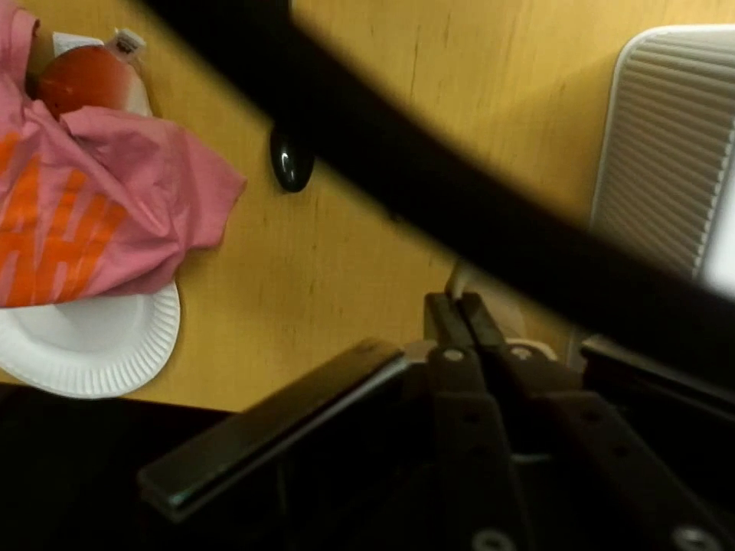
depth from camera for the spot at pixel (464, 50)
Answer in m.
0.399 m
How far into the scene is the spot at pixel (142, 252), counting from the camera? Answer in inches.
17.2 in
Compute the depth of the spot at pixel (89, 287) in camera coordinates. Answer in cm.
43.1 cm
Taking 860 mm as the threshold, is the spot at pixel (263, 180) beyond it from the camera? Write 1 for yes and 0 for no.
0
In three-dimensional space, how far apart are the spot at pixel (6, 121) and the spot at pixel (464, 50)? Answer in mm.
306 mm
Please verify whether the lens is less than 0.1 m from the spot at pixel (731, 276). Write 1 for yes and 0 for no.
0
